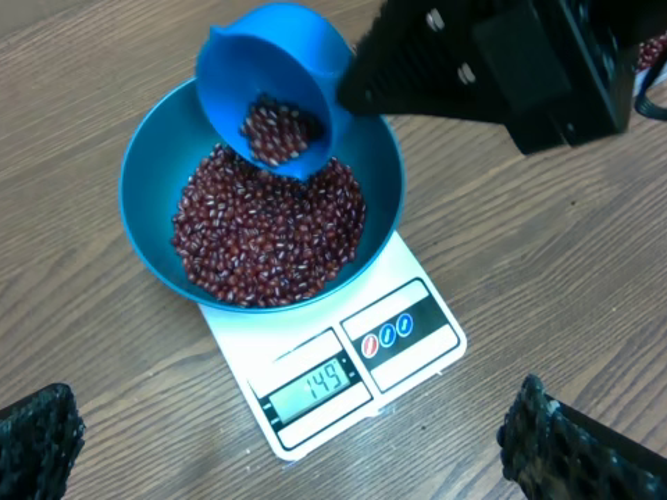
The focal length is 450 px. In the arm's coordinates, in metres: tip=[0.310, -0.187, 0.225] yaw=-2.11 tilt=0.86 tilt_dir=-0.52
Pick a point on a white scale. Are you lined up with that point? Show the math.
White scale: at (328, 359)
Spot straight below the gripper: (300, 430)
Offset right in the picture: about 0.018 m
Offset up in the picture: about 0.046 m
Picture right, in the arm's axes = (cos(yaw), sin(yaw)) = (cos(-2.11), sin(-2.11)) = (-0.513, -0.858)
Picture up, in the arm's axes = (-sin(yaw), cos(yaw)) = (0.858, -0.513)
Move = offset right * picture right + offset up * picture up = 0.018 * (-0.513, -0.858) + 0.046 * (0.858, -0.513) = (0.030, -0.039) m
Goal = tip + move = (0.310, -0.187) + (0.030, -0.039) = (0.340, -0.226) m
Distance to move = sqrt(0.030^2 + (-0.039)^2) = 0.049 m
Lined up (within 0.02 m)? 0.049 >= 0.02, so no
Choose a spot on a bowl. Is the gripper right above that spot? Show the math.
Bowl: at (177, 138)
Spot straight below the gripper: (300, 430)
Offset right in the picture: about -0.086 m
Offset up in the picture: about 0.182 m
Picture right, in the arm's axes = (cos(yaw), sin(yaw)) = (cos(-2.11), sin(-2.11)) = (-0.513, -0.858)
Picture up, in the arm's axes = (-sin(yaw), cos(yaw)) = (0.858, -0.513)
Move = offset right * picture right + offset up * picture up = -0.086 * (-0.513, -0.858) + 0.182 * (0.858, -0.513) = (0.200, -0.020) m
Goal = tip + move = (0.310, -0.187) + (0.200, -0.020) = (0.510, -0.207) m
Distance to move = sqrt(0.200^2 + (-0.020)^2) = 0.201 m
Lined up (within 0.02 m)? 0.201 >= 0.02, so no
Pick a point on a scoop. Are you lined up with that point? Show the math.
Scoop: at (300, 42)
Spot straight below the gripper: (300, 430)
Offset right in the picture: about -0.001 m
Offset up in the picture: about 0.165 m
Picture right, in the arm's axes = (cos(yaw), sin(yaw)) = (cos(-2.11), sin(-2.11)) = (-0.513, -0.858)
Picture up, in the arm's axes = (-sin(yaw), cos(yaw)) = (0.858, -0.513)
Move = offset right * picture right + offset up * picture up = -0.001 * (-0.513, -0.858) + 0.165 * (0.858, -0.513) = (0.142, -0.084) m
Goal = tip + move = (0.310, -0.187) + (0.142, -0.084) = (0.452, -0.271) m
Distance to move = sqrt(0.142^2 + (-0.084)^2) = 0.165 m
Lined up (within 0.02 m)? 0.165 >= 0.02, so no
